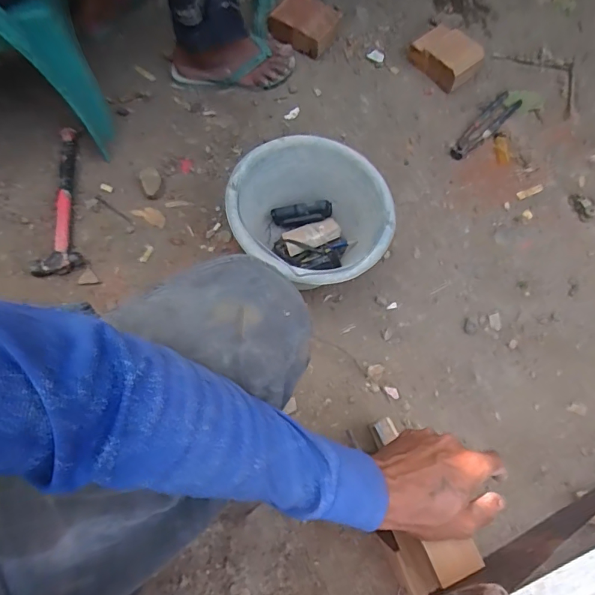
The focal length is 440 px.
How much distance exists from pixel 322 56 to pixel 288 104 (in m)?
0.14

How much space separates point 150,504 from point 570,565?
1.580 feet

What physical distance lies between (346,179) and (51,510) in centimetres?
59.4

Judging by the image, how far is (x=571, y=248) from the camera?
796 millimetres

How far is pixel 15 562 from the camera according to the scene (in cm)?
37.7

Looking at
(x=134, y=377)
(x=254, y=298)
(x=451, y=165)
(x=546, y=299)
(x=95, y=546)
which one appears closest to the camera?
(x=134, y=377)

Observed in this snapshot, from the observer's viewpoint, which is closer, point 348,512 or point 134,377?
point 134,377

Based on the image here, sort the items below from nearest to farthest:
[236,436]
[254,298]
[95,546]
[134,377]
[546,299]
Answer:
[134,377] < [236,436] < [254,298] < [95,546] < [546,299]

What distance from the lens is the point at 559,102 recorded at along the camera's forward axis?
2.913 ft

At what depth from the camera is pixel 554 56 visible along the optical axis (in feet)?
3.01

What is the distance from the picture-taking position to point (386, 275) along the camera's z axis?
79.1 cm

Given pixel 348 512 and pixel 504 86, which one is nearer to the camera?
pixel 348 512

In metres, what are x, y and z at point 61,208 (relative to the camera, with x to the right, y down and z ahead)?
(-0.434, -0.164, 0.806)

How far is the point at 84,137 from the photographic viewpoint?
34.18 inches

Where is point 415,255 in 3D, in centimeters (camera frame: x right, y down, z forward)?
(21.6, -7.6, 80.2)

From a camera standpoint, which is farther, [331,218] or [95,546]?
[331,218]

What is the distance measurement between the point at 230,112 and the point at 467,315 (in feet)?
2.01

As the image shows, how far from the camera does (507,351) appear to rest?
2.414 ft

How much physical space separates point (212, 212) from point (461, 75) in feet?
1.93

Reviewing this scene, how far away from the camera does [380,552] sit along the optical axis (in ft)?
2.13

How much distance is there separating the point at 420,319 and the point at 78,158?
2.341ft

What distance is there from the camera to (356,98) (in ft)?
2.95

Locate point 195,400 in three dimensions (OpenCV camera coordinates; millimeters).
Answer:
(-65, 66, 281)
